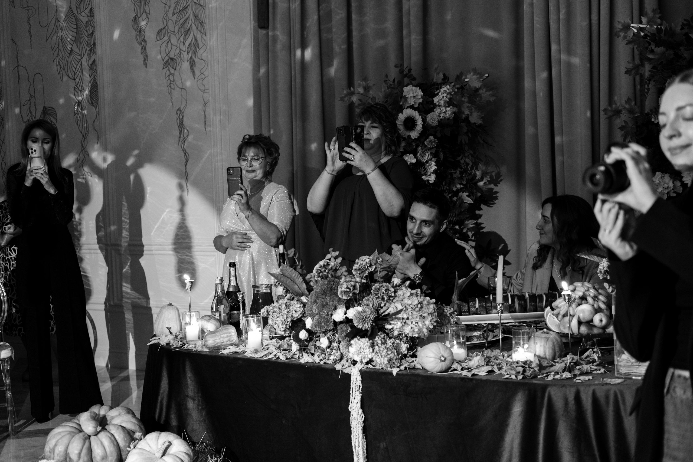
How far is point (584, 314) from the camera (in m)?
3.604
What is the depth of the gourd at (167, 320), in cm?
424.4
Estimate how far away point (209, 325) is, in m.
4.152
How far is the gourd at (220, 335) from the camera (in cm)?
397.6
